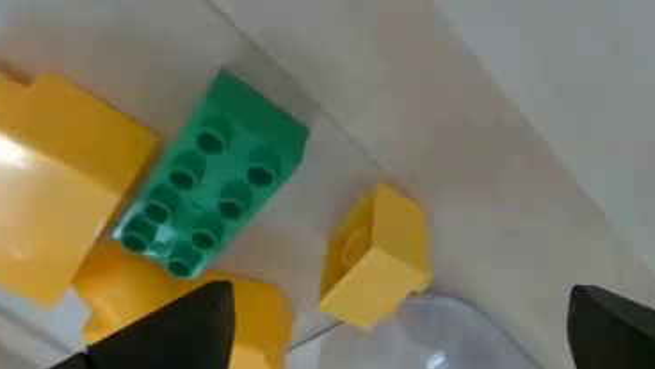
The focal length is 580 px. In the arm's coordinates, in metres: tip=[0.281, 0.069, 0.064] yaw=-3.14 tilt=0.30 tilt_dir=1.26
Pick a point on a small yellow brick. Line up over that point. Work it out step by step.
Small yellow brick: pixel (376, 252)
Where the gripper would land: (411, 111)
Gap right in the picture ≈ -0.008 m
Gap up in the picture ≈ -0.031 m
Picture right, in the arm's axes = (cos(yaw), sin(yaw)) = (cos(-3.14), sin(-3.14)) = (-1.000, -0.002)
Picture up, in the arm's axes = (-sin(yaw), cos(yaw)) = (0.002, -1.000)
Move = gap right × picture right + gap up × picture up = -0.008 × (-1.000, -0.002) + (-0.031) × (0.002, -1.000) = (0.008, 0.031) m
Target = tip + move = (0.281, 0.069) + (0.008, 0.031) = (0.289, 0.100) m
Length of the move = √(0.008² + 0.031²) = 0.032 m
Lined up already (within 0.02 m)? 0.032 ≥ 0.02, so no
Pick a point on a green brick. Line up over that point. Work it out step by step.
Green brick: pixel (210, 195)
Where the gripper would land: (411, 111)
Gap right in the picture ≈ -0.057 m
Gap up in the picture ≈ -0.021 m
Picture right, in the arm's axes = (cos(yaw), sin(yaw)) = (cos(-3.14), sin(-3.14)) = (-1.000, -0.002)
Picture up, in the arm's axes = (-sin(yaw), cos(yaw)) = (0.002, -1.000)
Move = gap right × picture right + gap up × picture up = -0.057 × (-1.000, -0.002) + (-0.021) × (0.002, -1.000) = (0.057, 0.021) m
Target = tip + move = (0.281, 0.069) + (0.057, 0.021) = (0.338, 0.090) m
Length of the move = √(0.057² + 0.021²) = 0.061 m
Lined up already (within 0.02 m)? 0.061 ≥ 0.02, so no
